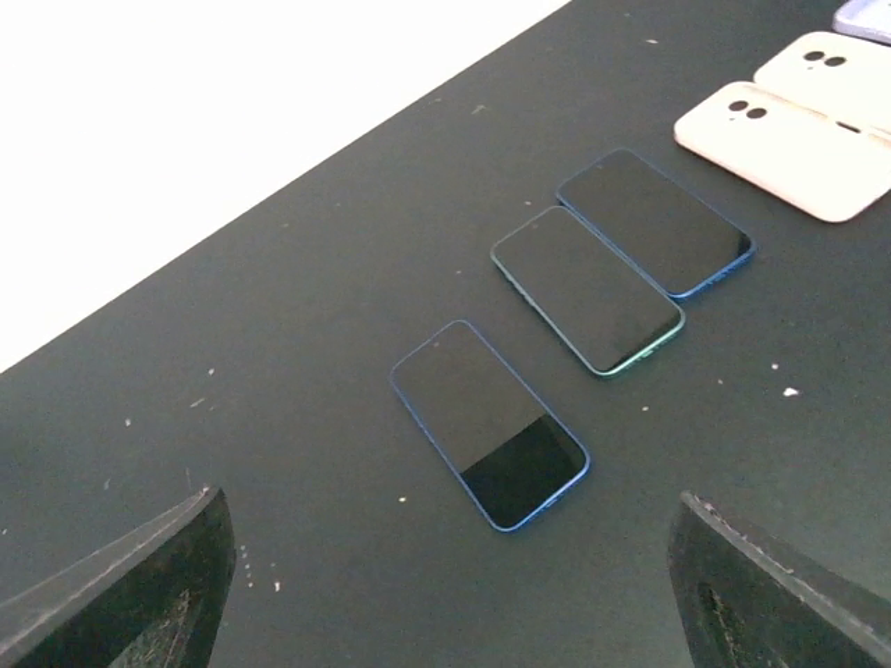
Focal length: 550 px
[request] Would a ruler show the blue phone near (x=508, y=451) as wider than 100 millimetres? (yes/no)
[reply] No
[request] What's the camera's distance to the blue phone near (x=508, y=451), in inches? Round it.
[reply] Approx. 14 inches
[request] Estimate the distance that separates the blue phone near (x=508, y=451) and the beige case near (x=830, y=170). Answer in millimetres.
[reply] Approx. 296 millimetres
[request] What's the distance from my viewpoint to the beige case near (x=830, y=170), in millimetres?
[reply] Approx. 375 millimetres
